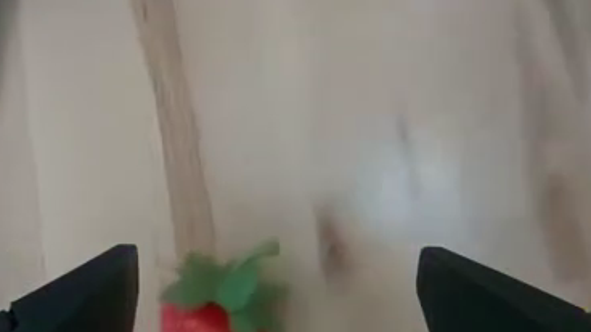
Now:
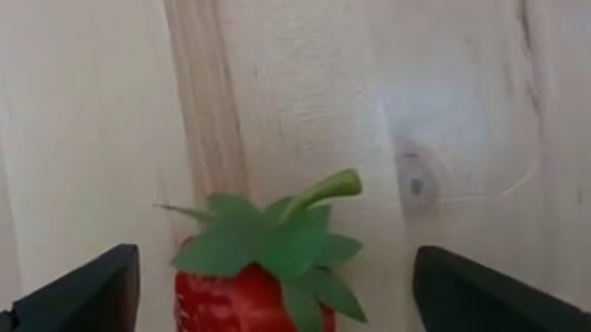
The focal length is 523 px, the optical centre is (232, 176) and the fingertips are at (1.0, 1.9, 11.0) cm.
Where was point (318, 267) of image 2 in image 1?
[255, 303]
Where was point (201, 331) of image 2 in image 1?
out of view
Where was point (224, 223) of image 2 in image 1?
[193, 274]
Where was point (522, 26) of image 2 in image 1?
[403, 144]
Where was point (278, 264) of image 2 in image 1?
[227, 301]
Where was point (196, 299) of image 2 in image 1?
[173, 326]
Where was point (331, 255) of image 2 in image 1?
[263, 296]
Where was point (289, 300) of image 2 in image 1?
[234, 326]
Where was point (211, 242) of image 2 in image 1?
[184, 287]
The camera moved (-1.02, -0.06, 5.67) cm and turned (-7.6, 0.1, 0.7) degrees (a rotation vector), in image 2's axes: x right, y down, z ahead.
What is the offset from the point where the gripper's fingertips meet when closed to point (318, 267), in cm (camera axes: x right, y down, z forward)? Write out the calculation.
Same point in image 1: (255, 303)
Lens distortion: small
Corrected for the turn = (255, 303) rotated by (7.6, -0.1, -0.7) degrees = (255, 231)
Disparity in x = 255 - 318 = -63 px
Pixels from centre = 255 - 232 = 23 px
Depth = (focal length * move right - pixels from centre * move ahead) / disparity = (523 * (-1.02) - 23 * 5.67) / (-63) = (-533.46 - 130.41) / (-63) = -663.87 / (-63) = 10.5 cm
Right of the camera = (x - centre x) * depth / focal length = (318 - 232) * 10.5 / 523 = 1.7 cm
Down from the camera = (y - centre y) * depth / focal length = (267 - 176) * 10.5 / 523 = 1.8 cm
Offset = (right, down, depth) - fingertips = (1.7, 1.8, 10.5) - (1.0, 1.9, 11.0) = (0.7, -0.1, -0.5) cm
If I closed now, would that point be between the fingertips? yes
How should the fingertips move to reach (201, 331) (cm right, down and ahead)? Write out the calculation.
Same point in image 1: out of view, so can't triangulate
Depth: about 11.1 cm
Right of the camera = (x - centre x) * depth / focal length = (201 - 232) * 11.1 / 523 = -0.7 cm
Down from the camera = (y - centre y) * depth / focal length = (331 - 176) * 11.1 / 523 = 3.3 cm
Offset = (right, down, depth) - fingertips = (-0.7, 3.3, 11.1) - (1.0, 1.9, 11.0) = (-1.7, 1.4, 0.1) cm
If I closed now, would that point be between the fingertips? maybe
